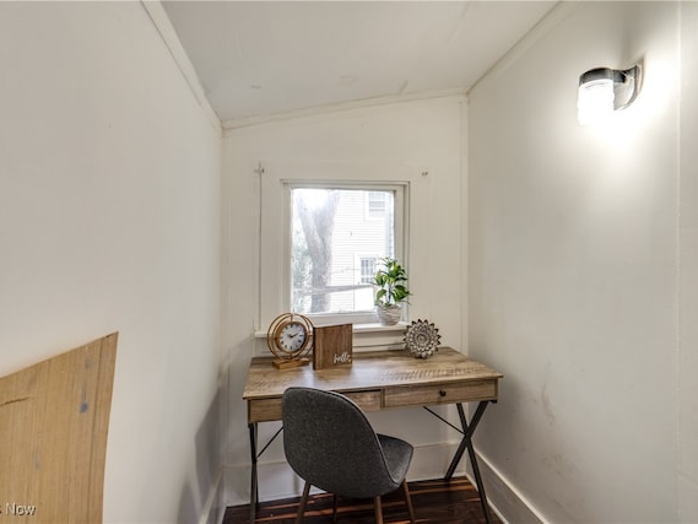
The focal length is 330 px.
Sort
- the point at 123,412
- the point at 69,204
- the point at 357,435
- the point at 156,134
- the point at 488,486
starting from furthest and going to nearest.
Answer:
the point at 488,486, the point at 357,435, the point at 156,134, the point at 123,412, the point at 69,204

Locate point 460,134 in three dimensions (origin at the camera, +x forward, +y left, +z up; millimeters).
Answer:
(2118, -718, 816)

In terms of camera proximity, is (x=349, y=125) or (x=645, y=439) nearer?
(x=645, y=439)

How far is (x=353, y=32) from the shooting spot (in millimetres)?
1286

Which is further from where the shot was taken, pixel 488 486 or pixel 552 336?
pixel 488 486

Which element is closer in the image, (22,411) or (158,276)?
(22,411)

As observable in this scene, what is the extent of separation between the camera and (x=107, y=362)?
0.69m

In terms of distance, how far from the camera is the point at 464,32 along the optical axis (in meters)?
1.45

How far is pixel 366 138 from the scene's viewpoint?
2.04 metres

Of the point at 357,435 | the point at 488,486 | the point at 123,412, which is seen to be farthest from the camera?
the point at 488,486

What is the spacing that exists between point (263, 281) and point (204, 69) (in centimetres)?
107

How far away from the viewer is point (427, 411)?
2113 millimetres

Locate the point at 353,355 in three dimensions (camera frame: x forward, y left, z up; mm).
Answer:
(1974, -33, -550)

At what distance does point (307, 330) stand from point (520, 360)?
43.6 inches

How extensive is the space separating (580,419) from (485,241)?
3.20ft

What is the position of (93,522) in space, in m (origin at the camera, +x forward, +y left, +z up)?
(0.64, 0.48, -0.49)

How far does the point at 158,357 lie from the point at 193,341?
381mm

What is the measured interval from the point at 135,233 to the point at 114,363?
1.11ft

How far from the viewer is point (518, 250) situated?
1.63 meters

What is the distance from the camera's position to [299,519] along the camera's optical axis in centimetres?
153

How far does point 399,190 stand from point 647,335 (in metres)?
1.44

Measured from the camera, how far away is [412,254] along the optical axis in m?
2.08

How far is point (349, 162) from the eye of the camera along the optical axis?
2.02 m
